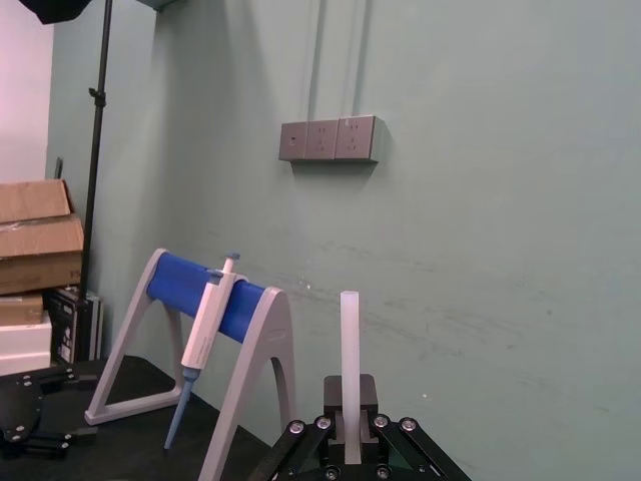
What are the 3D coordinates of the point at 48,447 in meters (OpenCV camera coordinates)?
(-0.269, 0.196, 0.382)

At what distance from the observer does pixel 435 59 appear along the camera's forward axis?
0.735 meters

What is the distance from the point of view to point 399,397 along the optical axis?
0.761 metres

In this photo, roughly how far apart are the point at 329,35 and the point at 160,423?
86.1cm

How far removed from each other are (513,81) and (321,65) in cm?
44.2

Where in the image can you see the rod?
[350,341]

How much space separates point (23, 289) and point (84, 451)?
140.7cm

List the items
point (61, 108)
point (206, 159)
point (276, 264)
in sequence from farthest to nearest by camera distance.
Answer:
point (61, 108), point (206, 159), point (276, 264)

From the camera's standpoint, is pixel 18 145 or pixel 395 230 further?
pixel 18 145

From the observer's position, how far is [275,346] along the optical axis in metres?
0.461

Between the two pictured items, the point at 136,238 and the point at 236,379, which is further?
the point at 136,238

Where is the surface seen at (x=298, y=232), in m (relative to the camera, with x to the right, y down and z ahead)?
(-0.061, -0.033, 0.942)

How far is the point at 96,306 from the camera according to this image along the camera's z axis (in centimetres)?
158.5

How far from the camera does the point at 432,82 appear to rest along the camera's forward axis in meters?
0.738

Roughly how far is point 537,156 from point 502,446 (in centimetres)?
47.2

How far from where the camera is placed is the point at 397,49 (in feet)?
2.584

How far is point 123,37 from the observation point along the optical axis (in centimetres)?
160.3

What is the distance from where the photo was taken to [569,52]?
23.52 inches
